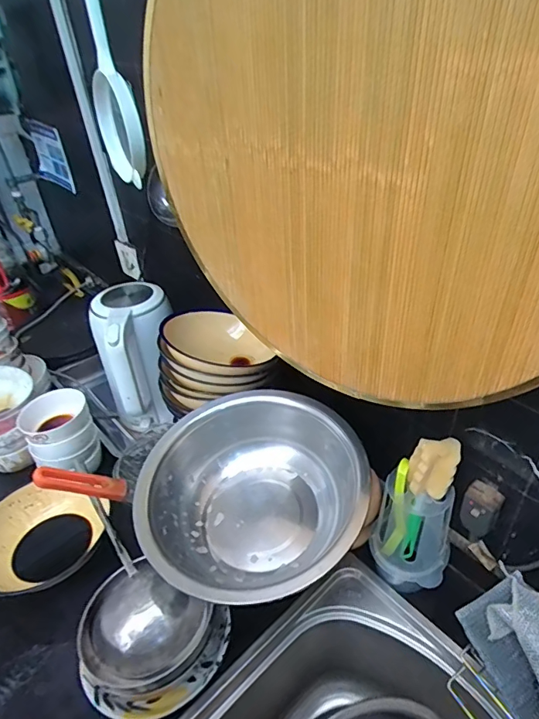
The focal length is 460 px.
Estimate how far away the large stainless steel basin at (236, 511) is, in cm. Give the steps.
Edges: (131, 501), (370, 500)
True size ≈ 31.4 cm
Size in pixels = √((370 - 131)² + (501 - 500)²) = 239 px
Depth = focal length · true size / size in pixels = 460 · 31.4 / 239 = 60.4 cm
